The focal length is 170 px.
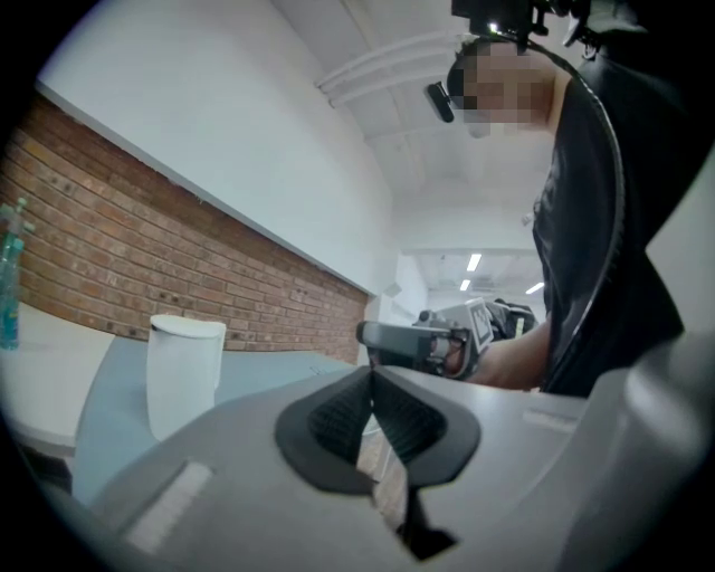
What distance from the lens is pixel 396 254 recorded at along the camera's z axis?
214.5cm

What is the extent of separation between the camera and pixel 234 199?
2.011 feet

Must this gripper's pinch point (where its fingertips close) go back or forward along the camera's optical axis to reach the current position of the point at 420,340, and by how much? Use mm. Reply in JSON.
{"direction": "forward", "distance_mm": 53}

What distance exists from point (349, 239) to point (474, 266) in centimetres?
369.0

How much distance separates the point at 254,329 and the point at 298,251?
544 mm

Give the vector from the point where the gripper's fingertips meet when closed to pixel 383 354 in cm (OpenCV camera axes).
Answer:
(1.7, 2.7, 6.8)

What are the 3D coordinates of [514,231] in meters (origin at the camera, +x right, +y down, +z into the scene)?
(1.909, -0.638, 1.619)

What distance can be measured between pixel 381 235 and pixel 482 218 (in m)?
1.359

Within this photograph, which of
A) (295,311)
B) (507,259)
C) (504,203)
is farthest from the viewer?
(507,259)

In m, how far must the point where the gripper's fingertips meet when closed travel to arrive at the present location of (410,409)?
0.046

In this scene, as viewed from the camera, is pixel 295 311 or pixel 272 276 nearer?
pixel 272 276

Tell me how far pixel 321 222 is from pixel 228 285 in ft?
2.381

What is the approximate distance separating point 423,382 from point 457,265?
481.7 cm

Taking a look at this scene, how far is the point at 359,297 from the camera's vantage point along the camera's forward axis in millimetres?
1952

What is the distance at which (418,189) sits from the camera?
2.308 meters

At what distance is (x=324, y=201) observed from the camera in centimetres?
116.5

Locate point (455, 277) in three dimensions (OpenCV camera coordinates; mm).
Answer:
(2971, -167, 4913)

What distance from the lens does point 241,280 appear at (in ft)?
2.612

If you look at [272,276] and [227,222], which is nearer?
[227,222]

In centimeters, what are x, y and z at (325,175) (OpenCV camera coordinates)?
(-27.1, -81.9, 114.6)

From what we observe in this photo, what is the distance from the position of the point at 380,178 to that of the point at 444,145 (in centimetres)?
92.0

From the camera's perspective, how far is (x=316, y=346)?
132.4 cm

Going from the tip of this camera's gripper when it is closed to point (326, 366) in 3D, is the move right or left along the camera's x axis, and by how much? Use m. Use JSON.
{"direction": "left", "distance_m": 0.212}

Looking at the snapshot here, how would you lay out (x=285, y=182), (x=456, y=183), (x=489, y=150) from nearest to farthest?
(x=285, y=182), (x=489, y=150), (x=456, y=183)

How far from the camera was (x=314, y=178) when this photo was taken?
3.436ft

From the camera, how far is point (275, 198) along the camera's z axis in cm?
80.8

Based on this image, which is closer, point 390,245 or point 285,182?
point 285,182
